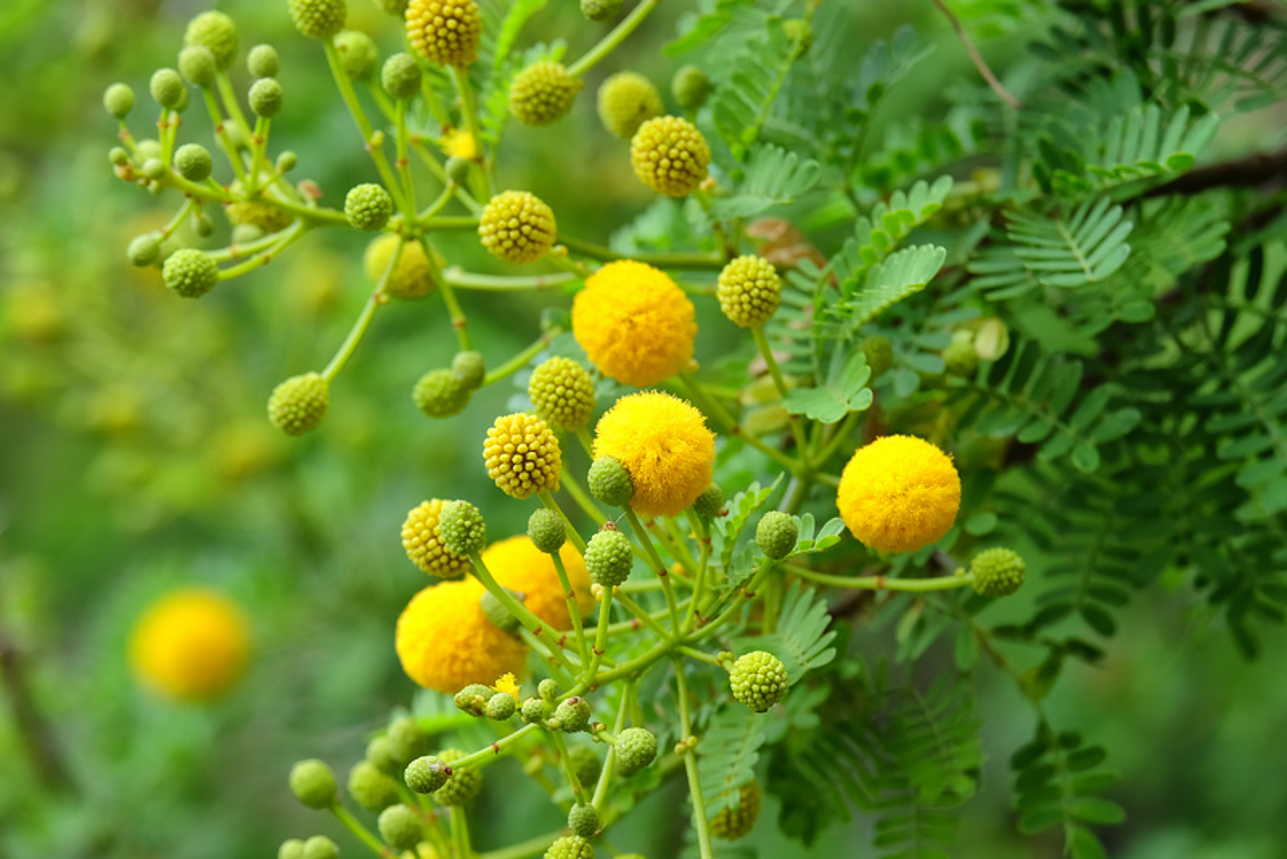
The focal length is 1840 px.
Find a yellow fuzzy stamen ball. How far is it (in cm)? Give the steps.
Position in the image: (454, 639)
Endpoints: (402, 615), (522, 671)
Size in the image = √((522 − 402)² + (671 − 615)²) = 132 px
Physical size ≈ 1.2 cm
Depth = focal length × physical size / size in the image = 1840 × 1.2 / 132 = 16.7 cm
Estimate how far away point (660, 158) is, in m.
0.177
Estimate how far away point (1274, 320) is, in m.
0.200
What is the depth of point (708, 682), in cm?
18.4
